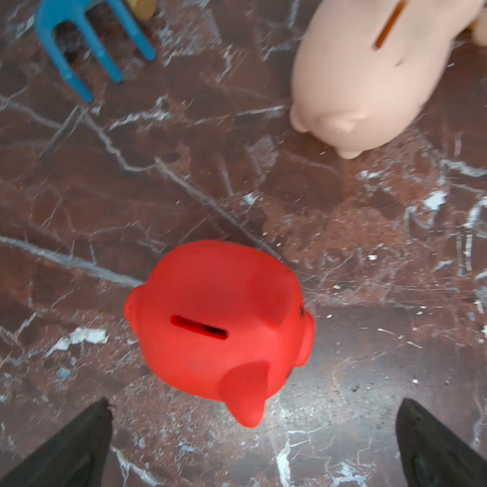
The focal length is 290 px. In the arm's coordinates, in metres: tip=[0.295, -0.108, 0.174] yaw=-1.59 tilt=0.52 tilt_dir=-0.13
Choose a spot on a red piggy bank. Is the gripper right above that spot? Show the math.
Red piggy bank: at (223, 325)
Going straight down, the gripper lands at: (244, 359)
Offset right in the picture ≈ -0.011 m
Offset up in the picture ≈ 0.018 m
Picture right, in the arm's axes = (cos(yaw), sin(yaw)) = (cos(-1.59), sin(-1.59)) = (-0.019, -1.000)
Picture up, in the arm's axes = (-sin(yaw), cos(yaw)) = (1.000, -0.019)
Move = offset right * picture right + offset up * picture up = -0.011 * (-0.019, -1.000) + 0.018 * (1.000, -0.019) = (0.018, 0.011) m
Goal = tip + move = (0.295, -0.108) + (0.018, 0.011) = (0.313, -0.097) m
Length of the move = sqrt(0.018^2 + 0.011^2) = 0.021 m
Lined up (within 0.02 m)? 0.021 >= 0.02, so no
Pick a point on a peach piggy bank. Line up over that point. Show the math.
Peach piggy bank: at (376, 47)
Going straight down, the gripper lands at: (244, 359)
Offset right in the picture ≈ 0.077 m
Offset up in the picture ≈ 0.167 m
Picture right, in the arm's axes = (cos(yaw), sin(yaw)) = (cos(-1.59), sin(-1.59)) = (-0.019, -1.000)
Picture up, in the arm's axes = (-sin(yaw), cos(yaw)) = (1.000, -0.019)
Move = offset right * picture right + offset up * picture up = 0.077 * (-0.019, -1.000) + 0.167 * (1.000, -0.019) = (0.166, -0.080) m
Goal = tip + move = (0.295, -0.108) + (0.166, -0.080) = (0.461, -0.188) m
Length of the move = sqrt(0.166^2 + (-0.080)^2) = 0.184 m
Already lined up (within 0.02 m)? 0.184 >= 0.02, so no
